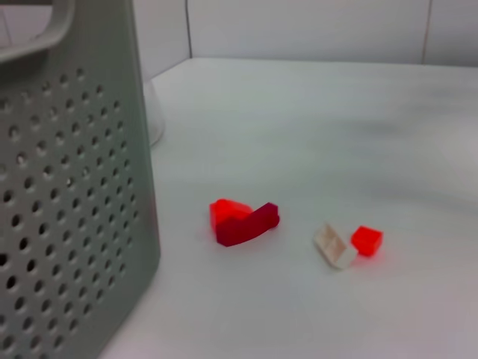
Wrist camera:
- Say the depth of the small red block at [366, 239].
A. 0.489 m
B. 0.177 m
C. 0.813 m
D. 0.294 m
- D
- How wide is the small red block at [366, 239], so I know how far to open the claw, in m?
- 0.018 m
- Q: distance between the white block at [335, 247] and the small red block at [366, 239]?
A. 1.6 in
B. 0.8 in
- B
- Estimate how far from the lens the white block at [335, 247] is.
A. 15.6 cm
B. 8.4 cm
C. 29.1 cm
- C
